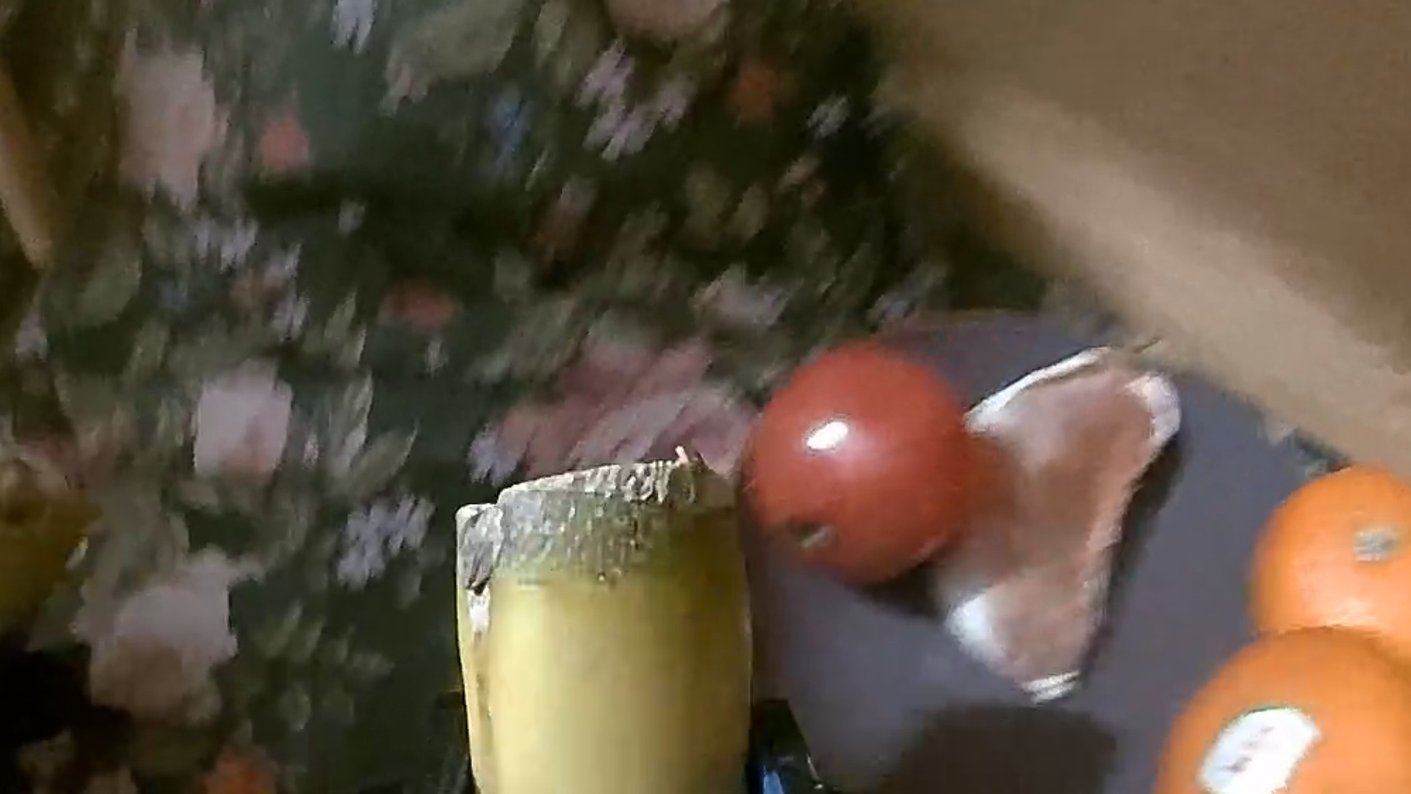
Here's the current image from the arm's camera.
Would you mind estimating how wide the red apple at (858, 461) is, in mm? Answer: 44 mm
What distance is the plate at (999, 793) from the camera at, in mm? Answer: 162 mm
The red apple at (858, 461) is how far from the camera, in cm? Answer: 15.8 cm
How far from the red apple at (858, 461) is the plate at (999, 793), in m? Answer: 0.077 m
